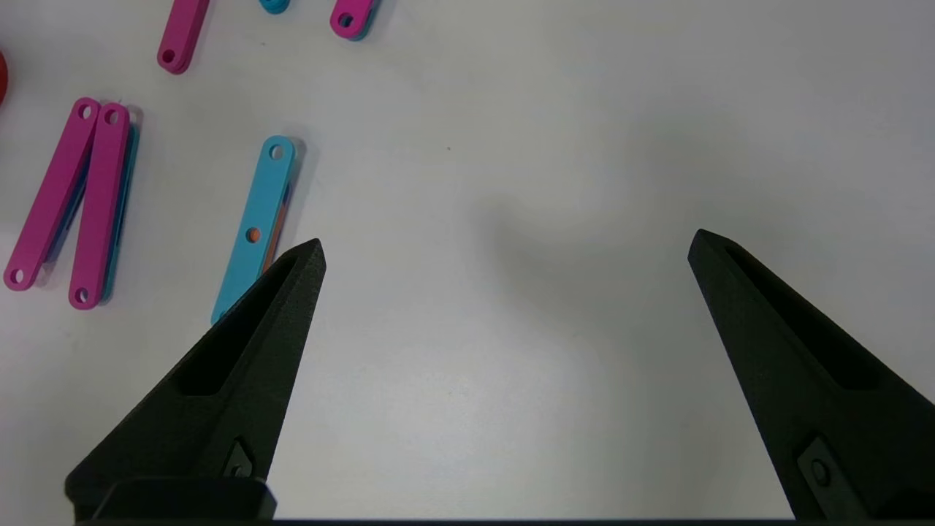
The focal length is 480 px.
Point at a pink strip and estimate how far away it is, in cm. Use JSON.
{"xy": [66, 165], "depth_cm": 29.5}
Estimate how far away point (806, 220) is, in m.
0.241
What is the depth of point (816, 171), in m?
0.242
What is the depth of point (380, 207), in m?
0.275
